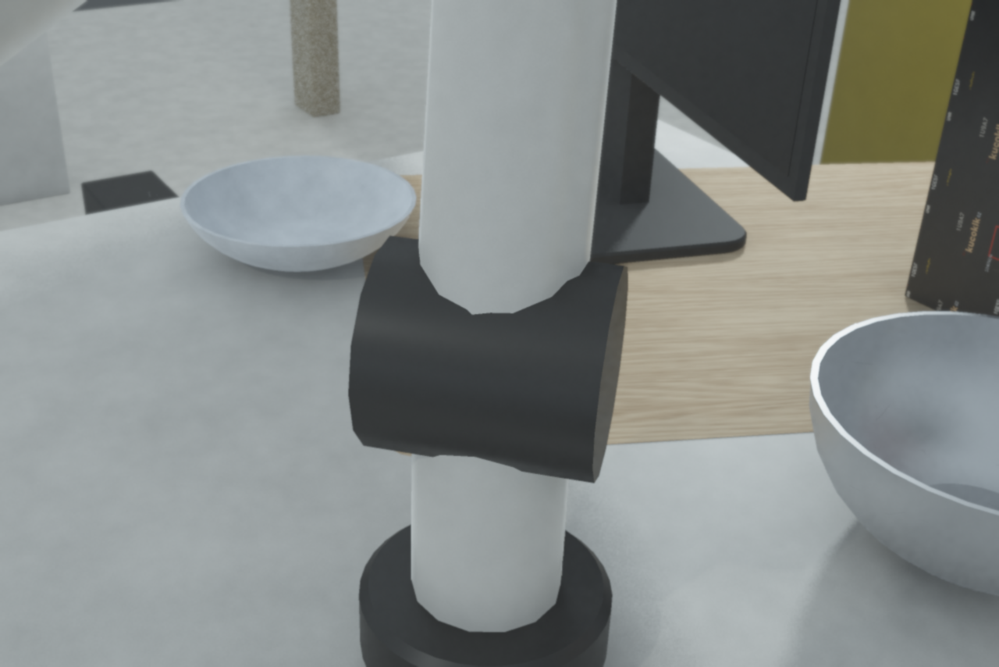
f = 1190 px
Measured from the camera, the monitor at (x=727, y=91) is 28.0 inches away.
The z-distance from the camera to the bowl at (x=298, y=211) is 35.5 inches.
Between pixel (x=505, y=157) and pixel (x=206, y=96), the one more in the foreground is pixel (x=505, y=157).
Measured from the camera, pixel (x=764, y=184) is 39.5 inches away.
